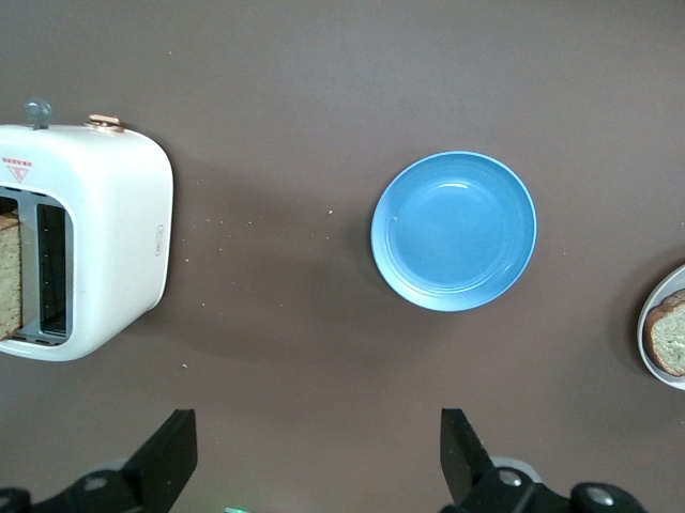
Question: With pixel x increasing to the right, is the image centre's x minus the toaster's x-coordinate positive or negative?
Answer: Positive

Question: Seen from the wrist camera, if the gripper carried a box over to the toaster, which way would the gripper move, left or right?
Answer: Left

